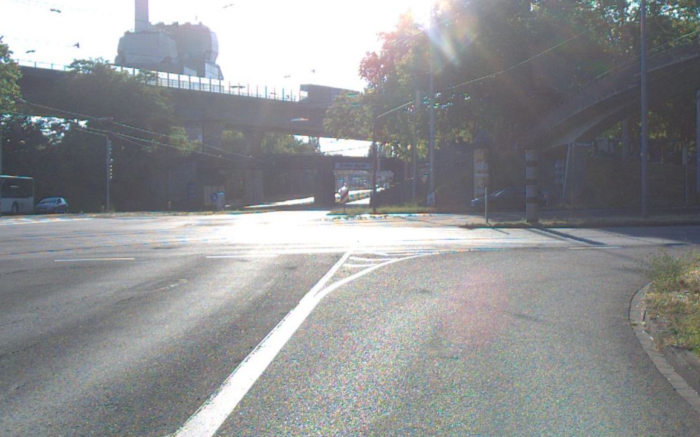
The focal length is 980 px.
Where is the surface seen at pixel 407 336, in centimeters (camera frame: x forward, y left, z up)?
(997, -58, -115)

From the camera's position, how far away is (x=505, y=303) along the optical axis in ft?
41.9

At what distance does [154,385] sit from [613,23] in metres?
70.3

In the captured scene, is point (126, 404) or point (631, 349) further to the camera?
point (631, 349)

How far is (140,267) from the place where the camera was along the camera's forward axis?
18424 mm

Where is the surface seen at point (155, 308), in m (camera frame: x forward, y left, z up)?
(12.35, 2.38, -1.06)

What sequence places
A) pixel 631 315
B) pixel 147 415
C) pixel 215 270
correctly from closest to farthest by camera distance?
pixel 147 415
pixel 631 315
pixel 215 270

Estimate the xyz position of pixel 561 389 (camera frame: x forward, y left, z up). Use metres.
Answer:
(7.37, -1.62, -1.25)

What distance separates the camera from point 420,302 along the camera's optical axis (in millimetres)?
12826

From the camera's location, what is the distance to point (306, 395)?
7.25 metres

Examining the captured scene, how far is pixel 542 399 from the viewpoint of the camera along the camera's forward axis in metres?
7.07

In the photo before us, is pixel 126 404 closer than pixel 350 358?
Yes

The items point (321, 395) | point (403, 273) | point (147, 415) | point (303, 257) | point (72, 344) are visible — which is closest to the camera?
point (147, 415)

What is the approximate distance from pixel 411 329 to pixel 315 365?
2240 mm

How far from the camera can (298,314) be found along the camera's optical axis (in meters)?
11.6

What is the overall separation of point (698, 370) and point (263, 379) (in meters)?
3.50

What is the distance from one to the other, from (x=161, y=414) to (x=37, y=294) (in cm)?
793

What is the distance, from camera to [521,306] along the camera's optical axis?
12332 millimetres

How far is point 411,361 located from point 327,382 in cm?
105

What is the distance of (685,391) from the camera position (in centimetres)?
741

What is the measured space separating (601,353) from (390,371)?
2.11m

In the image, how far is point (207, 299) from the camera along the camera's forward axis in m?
13.5

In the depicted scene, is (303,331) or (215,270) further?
(215,270)
